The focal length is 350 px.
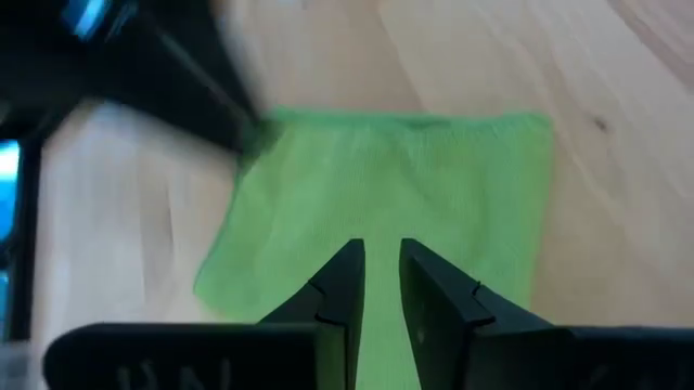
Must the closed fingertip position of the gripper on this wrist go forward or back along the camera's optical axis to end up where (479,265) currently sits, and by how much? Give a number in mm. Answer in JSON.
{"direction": "forward", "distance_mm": 56}

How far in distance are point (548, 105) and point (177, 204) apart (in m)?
0.291

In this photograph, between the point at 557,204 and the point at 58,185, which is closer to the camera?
the point at 557,204

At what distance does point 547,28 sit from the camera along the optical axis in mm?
173

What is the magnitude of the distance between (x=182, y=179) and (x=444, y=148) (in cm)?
23.7

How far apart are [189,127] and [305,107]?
135 mm

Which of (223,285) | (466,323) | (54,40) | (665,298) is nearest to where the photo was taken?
(466,323)

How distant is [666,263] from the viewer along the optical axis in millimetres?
132

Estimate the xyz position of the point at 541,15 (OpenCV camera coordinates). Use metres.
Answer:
(0.097, -0.093, 0.176)

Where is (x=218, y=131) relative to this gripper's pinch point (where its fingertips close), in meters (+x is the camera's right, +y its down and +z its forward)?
(-0.058, -0.043, 0.017)

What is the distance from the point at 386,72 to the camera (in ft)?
0.716

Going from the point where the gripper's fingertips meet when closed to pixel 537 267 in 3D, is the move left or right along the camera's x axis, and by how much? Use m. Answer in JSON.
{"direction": "right", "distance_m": 0.073}

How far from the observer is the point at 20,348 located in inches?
16.06

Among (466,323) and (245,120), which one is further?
(245,120)

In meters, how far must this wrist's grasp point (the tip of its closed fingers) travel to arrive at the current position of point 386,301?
0.084

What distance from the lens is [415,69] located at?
8.18 inches

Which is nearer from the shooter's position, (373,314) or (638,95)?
(638,95)

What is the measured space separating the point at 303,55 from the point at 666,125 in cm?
21.9

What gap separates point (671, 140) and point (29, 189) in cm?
68.6

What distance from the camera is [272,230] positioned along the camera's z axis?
24.2 centimetres

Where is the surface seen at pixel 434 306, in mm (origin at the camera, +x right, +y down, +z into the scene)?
(18, 23, 74)

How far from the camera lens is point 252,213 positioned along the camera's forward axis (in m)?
0.255

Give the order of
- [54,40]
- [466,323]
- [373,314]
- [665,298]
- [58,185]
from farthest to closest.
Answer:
[58,185], [373,314], [665,298], [54,40], [466,323]

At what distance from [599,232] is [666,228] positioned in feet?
0.071

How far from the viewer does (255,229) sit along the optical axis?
251 mm

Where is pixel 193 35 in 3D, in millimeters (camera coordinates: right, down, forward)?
(-49, -51, 110)

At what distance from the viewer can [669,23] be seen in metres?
0.148
